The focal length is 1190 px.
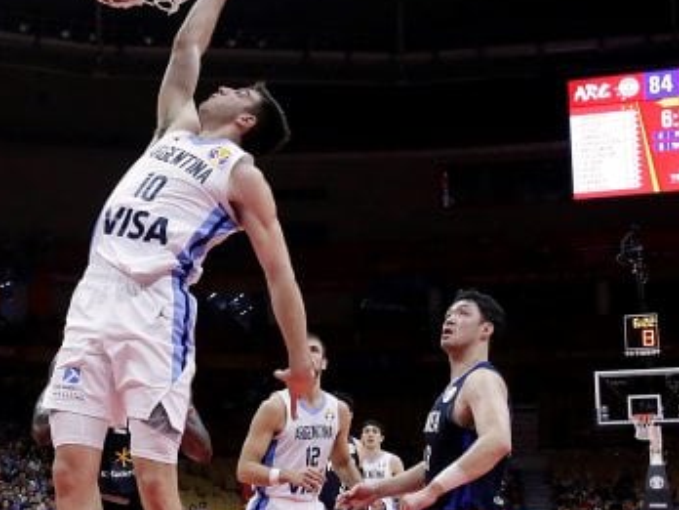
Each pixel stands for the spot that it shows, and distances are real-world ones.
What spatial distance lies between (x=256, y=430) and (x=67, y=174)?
105ft

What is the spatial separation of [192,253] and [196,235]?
0.06 metres

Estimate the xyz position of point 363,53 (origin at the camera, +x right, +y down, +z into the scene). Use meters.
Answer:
(0.64, -5.55, 33.74)

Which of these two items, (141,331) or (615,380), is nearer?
(141,331)

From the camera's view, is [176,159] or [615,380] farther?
[615,380]

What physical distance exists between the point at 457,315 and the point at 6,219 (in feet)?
111

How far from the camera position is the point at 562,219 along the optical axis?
3911 centimetres

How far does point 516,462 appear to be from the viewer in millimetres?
37994

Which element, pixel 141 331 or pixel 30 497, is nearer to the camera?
pixel 141 331

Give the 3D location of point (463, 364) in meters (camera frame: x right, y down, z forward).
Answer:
(0.53, 0.47, 5.14)

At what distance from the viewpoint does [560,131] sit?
3701cm

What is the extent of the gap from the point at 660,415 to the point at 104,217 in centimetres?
2290

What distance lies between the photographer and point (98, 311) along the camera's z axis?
3.87 metres

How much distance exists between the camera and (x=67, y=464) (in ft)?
12.4

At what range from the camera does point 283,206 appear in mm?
39496

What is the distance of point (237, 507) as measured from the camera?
34347mm

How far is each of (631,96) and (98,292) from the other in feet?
81.2

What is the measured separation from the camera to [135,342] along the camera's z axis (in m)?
3.83

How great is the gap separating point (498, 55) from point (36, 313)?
16005 millimetres

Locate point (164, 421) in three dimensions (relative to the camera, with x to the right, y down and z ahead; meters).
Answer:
(-0.57, 0.54, 3.83)

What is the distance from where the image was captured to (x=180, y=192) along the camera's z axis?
4.05m
